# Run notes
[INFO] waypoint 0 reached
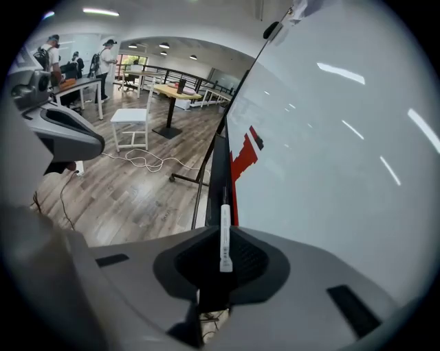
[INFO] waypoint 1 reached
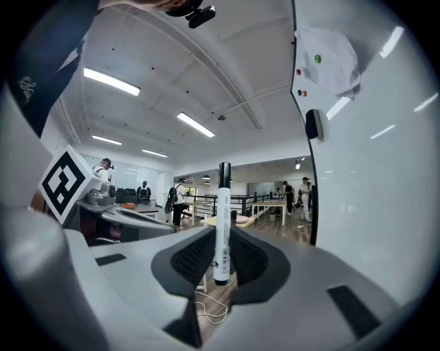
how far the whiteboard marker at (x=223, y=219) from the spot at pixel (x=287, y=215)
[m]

About 5.119 metres.

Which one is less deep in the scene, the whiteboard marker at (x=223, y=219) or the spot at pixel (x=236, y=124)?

The whiteboard marker at (x=223, y=219).

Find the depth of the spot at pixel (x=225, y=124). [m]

About 3.261 metres.

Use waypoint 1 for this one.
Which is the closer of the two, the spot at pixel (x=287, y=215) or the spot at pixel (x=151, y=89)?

The spot at pixel (x=151, y=89).

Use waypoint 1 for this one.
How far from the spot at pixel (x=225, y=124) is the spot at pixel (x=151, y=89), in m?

About 2.412 metres.

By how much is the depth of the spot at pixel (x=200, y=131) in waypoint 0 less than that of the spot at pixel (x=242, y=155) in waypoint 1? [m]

1.271 metres.

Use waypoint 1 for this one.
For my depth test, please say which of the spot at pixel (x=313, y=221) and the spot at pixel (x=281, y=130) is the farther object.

The spot at pixel (x=281, y=130).

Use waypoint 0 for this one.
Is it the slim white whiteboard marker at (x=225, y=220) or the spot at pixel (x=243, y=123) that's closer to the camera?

The slim white whiteboard marker at (x=225, y=220).

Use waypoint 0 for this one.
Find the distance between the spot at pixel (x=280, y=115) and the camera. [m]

About 0.134 metres.

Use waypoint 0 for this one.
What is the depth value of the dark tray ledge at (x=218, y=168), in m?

About 0.260 metres.

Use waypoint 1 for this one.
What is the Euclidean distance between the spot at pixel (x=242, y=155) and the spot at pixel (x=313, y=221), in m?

About 3.175 metres.

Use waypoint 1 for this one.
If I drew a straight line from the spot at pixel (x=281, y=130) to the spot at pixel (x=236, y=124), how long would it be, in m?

About 1.441 metres.

